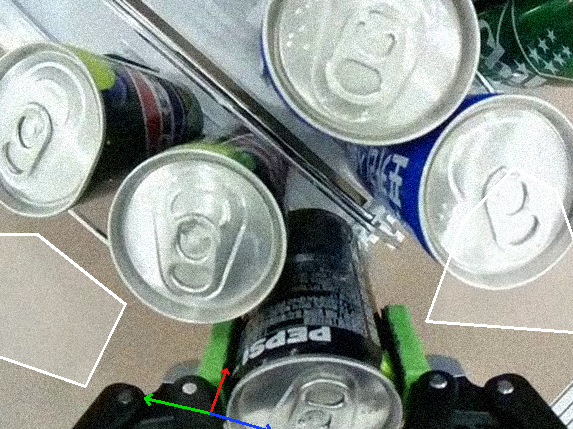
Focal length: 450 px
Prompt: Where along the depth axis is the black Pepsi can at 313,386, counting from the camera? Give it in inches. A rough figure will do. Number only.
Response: 4

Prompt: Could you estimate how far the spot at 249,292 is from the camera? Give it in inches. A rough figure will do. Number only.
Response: 5

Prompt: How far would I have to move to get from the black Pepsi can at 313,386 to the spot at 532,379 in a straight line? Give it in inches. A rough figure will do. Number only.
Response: 11

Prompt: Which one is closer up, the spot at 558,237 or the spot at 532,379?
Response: spot at 558,237

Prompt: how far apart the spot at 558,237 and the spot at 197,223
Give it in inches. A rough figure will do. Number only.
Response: 4

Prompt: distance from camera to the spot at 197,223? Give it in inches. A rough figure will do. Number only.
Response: 5

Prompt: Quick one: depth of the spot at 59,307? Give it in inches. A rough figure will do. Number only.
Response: 11

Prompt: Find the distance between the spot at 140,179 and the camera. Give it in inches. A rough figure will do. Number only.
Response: 5

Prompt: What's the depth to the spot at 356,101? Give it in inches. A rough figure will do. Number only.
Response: 4

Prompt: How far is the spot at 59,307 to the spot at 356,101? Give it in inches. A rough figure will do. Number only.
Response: 10

